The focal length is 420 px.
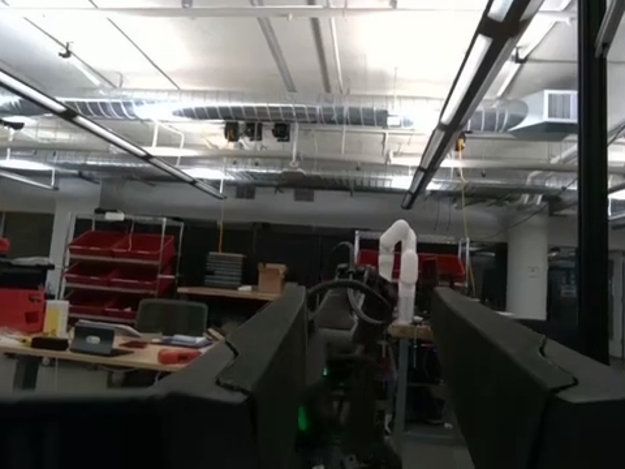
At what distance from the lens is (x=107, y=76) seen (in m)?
4.023

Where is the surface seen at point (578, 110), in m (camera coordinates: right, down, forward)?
(0.462, -0.216, 0.706)

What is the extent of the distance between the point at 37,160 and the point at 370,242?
4.073 m

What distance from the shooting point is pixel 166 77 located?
13.149ft

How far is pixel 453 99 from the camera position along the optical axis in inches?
100.03

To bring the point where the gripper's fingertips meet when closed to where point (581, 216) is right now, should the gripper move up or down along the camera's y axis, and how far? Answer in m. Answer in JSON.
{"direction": "up", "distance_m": 0.050}

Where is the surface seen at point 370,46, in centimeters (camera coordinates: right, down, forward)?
(46.3, -149.0, 332.3)

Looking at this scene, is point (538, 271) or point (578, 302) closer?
point (578, 302)

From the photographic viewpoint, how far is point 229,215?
5302 millimetres

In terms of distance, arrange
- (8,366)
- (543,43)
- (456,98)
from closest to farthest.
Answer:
(456,98) → (543,43) → (8,366)

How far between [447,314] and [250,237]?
508.5 cm

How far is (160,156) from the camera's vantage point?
4.968m

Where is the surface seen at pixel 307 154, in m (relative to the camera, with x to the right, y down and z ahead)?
(-0.047, -0.944, 5.002)

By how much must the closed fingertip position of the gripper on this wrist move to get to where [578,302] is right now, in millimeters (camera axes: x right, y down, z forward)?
(436, 96, 578)

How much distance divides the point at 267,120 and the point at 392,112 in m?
1.211

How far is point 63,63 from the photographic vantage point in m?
3.878

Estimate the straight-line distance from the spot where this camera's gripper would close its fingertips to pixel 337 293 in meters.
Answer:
0.403

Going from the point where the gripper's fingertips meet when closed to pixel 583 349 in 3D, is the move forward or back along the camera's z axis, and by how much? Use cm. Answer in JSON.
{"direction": "forward", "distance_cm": 55.8}

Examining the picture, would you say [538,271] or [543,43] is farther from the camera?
[538,271]

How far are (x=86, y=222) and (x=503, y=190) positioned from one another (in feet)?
16.280

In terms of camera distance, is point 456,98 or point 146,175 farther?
point 146,175

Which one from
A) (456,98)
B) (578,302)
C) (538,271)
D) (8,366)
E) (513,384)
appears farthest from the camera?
(538,271)

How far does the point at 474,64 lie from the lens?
208.1 cm

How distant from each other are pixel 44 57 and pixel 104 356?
3.052 metres

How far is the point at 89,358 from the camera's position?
2.075m

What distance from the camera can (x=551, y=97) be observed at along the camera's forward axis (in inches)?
136.76

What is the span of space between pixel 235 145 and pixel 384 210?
1970mm
